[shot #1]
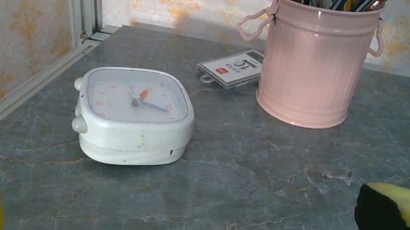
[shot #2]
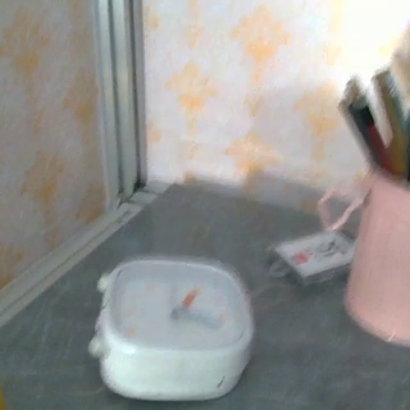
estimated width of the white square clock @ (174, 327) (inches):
3.6
